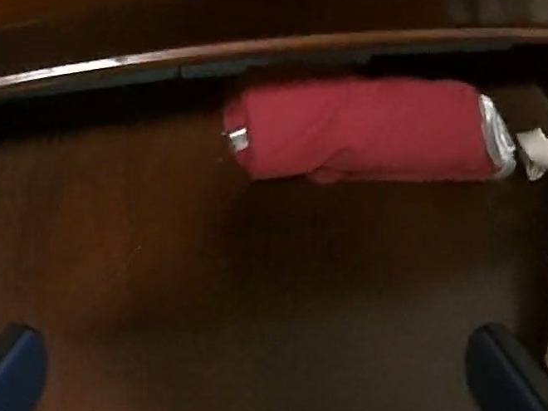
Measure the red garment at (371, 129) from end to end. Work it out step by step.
True span ≈ 13.8 cm
Opposite edges: (227, 131), (481, 128)
Span in the image = √((481 - 227)² + (131 - 128)²) = 254 px
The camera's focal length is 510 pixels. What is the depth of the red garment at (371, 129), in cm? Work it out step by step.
Depth = focal length × true span / span in the image = 510 × 13.8 / 254 = 27.7 cm
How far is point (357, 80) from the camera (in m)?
0.262
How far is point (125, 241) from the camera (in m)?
0.246
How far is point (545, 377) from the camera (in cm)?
8.0
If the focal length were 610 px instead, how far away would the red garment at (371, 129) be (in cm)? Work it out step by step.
Depth = focal length × true span / span in the image = 610 × 13.8 / 254 = 33.1 cm
